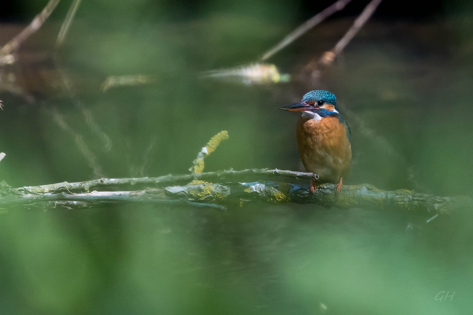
> the kingfisher how wide
a. 5.1 inches b. 3.6 inches c. 2.5 inches
c.
> Depth reading at the kingfisher?
a. 29.5 inches b. 17.6 inches
a.
